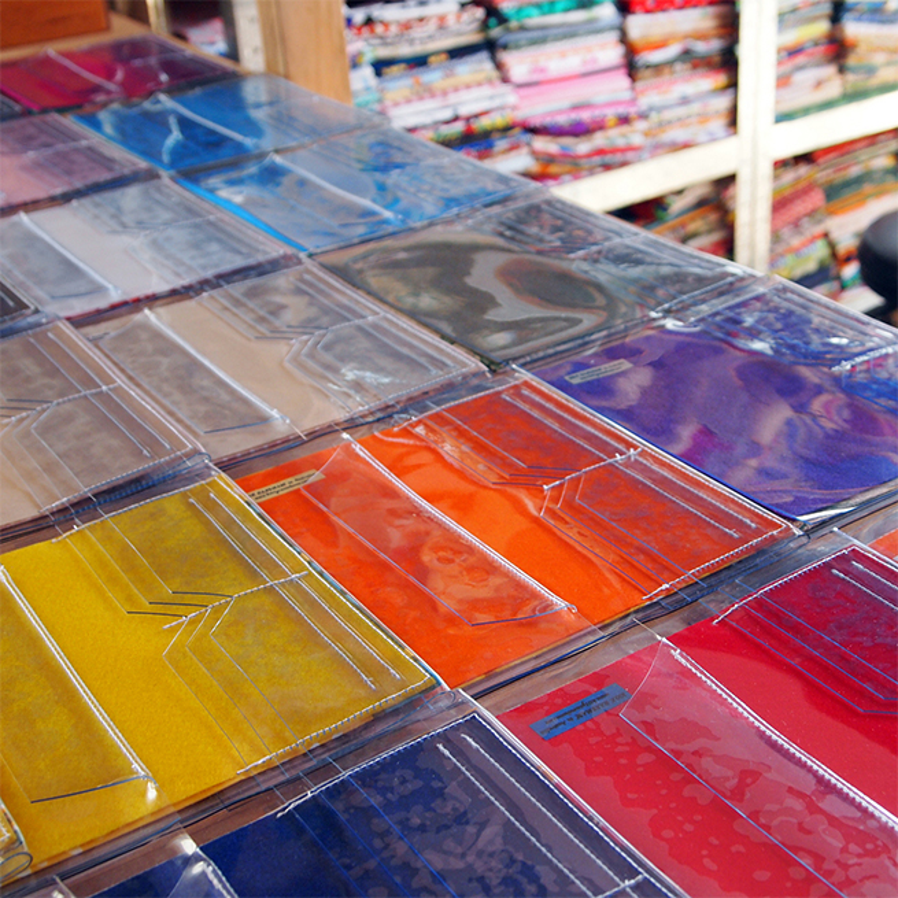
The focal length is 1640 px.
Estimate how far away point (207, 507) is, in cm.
65.1
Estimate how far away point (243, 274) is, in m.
0.847
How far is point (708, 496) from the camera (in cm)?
63.9
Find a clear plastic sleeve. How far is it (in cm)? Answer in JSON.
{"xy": [506, 527], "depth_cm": 63.4}
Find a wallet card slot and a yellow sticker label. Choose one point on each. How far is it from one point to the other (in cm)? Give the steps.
Wallet card slot: pixel (425, 543), depth ≈ 62.8 cm
Yellow sticker label: pixel (285, 486), depth ≈ 66.7 cm
Gap in the image plane ≈ 6.1 cm
Depth gap = 66.7 - 62.8 = 3.9 cm
Distance = √(gap in the image plane² + depth gap²) = √(6.1² + 3.9²) = 7.2 cm
